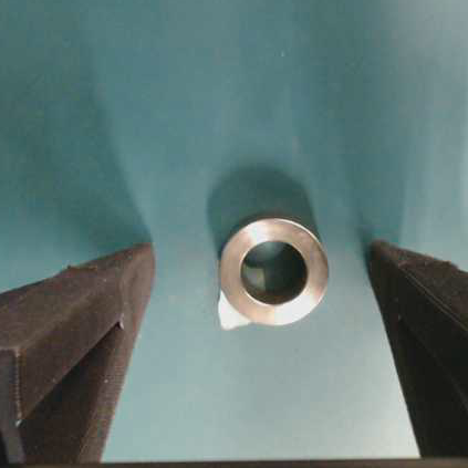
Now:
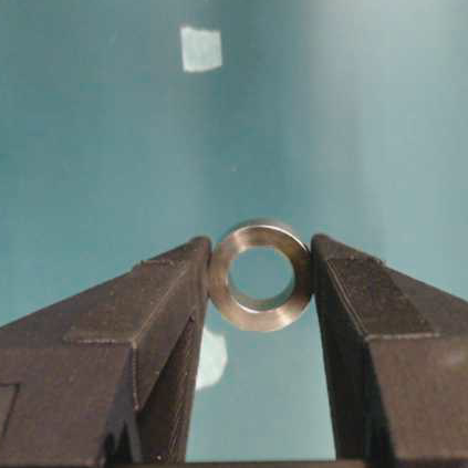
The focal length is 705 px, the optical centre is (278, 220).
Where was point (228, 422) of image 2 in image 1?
[253, 406]
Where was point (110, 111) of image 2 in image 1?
[98, 7]
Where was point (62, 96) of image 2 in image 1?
out of view
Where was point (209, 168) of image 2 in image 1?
[236, 94]
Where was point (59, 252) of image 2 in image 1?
[38, 199]
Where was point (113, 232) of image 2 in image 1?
[107, 176]
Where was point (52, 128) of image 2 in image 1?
[19, 30]
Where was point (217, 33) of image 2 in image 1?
out of view
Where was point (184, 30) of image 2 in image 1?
out of view
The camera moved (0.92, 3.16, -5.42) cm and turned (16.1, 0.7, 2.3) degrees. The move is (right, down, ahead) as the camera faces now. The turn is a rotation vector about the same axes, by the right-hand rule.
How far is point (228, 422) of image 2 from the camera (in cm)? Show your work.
Same point in image 1: (253, 406)
Lens distortion: small
Corrected for the turn = (253, 406) rotated by (-16.1, -0.7, -2.3) degrees = (253, 643)
Parallax in y = 643 − 422 = 221 px
Pixels from centre = 643 − 220 = 423 px
Depth = (focal length × move down − pixels from centre × move ahead) ÷ parallax = (705 × 3.16 − 423 × (-5.42)) ÷ 221 = (2227.8 − (-2292.66)) ÷ 221 = 4520.46 ÷ 221 = 20.5 cm
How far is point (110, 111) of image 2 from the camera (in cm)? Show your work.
Same point in image 1: (98, 7)
Lens distortion: small
Corrected for the turn = (98, 7) rotated by (-16.1, -0.7, -2.3) degrees = (92, 218)
Parallax in y = 218 − 111 = 107 px
Pixels from centre = 218 − 220 = -2 px
Depth = (focal length × move down − pixels from centre × move ahead) ÷ parallax = (705 × 3.16 − (-2) × (-5.42)) ÷ 107 = (2227.8 − 10.84) ÷ 107 = 2216.96 ÷ 107 = 20.7 cm
